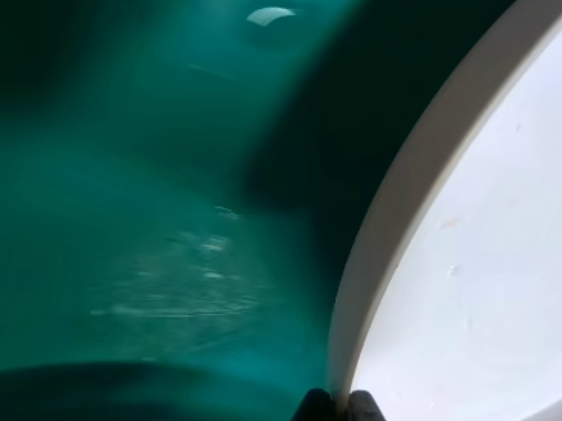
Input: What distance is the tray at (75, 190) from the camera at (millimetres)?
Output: Its depth is about 103 millimetres.
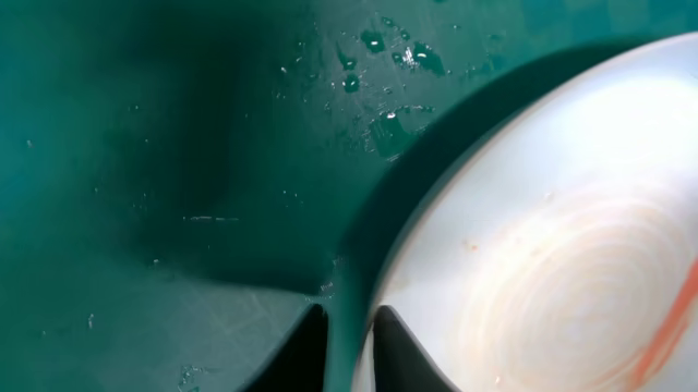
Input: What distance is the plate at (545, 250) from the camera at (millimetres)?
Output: Its depth is about 119 millimetres.
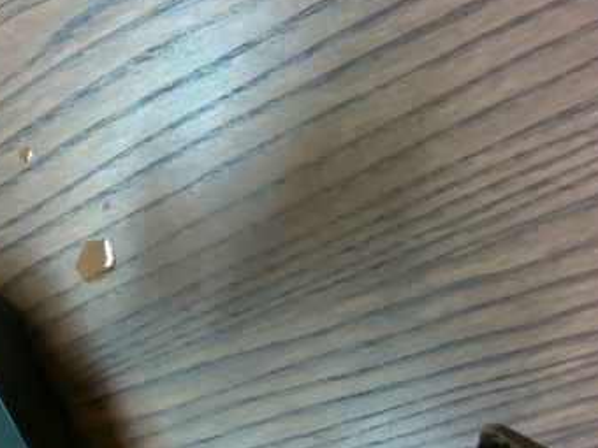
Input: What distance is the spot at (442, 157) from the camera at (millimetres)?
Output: Its depth is about 183 millimetres.
